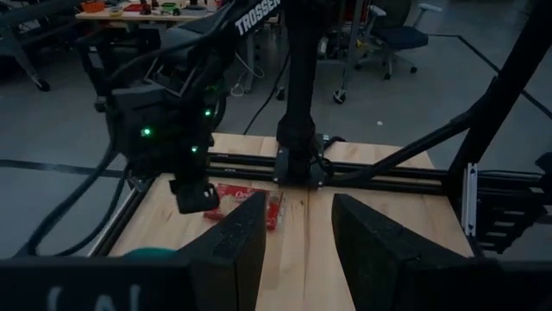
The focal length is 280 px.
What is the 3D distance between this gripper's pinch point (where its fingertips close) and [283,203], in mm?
552

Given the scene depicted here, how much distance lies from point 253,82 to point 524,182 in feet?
9.228

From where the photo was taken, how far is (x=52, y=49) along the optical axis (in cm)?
364.6

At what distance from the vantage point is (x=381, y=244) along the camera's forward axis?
0.221 ft

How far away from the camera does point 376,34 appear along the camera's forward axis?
3.254 meters

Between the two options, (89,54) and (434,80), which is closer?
(89,54)

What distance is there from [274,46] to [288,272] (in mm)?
3577

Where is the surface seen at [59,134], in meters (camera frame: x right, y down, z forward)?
(-1.839, -0.200, 2.323)

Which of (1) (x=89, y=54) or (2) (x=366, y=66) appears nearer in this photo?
(1) (x=89, y=54)

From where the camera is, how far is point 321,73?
11.073ft

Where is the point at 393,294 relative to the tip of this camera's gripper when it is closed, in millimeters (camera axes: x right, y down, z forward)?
(16, 12, -46)

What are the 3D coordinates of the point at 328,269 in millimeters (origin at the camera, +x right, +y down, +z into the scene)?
(96, 212, 532)

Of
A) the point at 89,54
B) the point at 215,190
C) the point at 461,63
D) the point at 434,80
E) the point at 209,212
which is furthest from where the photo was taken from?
the point at 461,63

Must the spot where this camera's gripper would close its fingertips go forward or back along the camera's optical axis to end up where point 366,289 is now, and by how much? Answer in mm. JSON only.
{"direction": "back", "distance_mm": 32}

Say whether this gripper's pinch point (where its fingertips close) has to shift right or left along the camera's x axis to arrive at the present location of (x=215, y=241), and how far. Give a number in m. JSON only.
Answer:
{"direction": "left", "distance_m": 0.025}

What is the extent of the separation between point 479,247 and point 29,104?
3616 millimetres

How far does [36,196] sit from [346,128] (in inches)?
91.99

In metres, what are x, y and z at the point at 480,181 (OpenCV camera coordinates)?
(0.499, 0.058, 0.679)

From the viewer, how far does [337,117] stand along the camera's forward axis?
2.614 metres

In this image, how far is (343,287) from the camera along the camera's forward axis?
50.4cm

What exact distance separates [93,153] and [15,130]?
0.854 metres

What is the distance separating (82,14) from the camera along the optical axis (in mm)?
2578

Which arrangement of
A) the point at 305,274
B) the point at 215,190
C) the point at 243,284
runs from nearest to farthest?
the point at 243,284 < the point at 215,190 < the point at 305,274

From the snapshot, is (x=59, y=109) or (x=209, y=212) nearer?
(x=209, y=212)

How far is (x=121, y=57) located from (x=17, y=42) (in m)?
1.139

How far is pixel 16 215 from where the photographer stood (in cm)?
167.9

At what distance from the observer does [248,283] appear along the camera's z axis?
0.072 m
